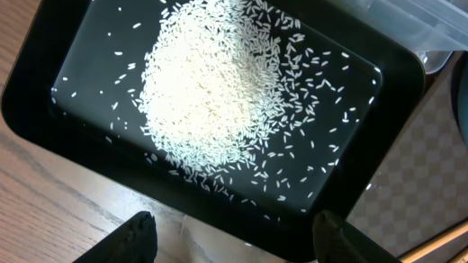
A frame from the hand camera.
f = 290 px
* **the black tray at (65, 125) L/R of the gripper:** Left.
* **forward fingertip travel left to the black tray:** 0.150 m.
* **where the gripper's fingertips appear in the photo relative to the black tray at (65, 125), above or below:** Below.
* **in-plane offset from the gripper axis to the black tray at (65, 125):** 0.142 m left, 0.038 m down.
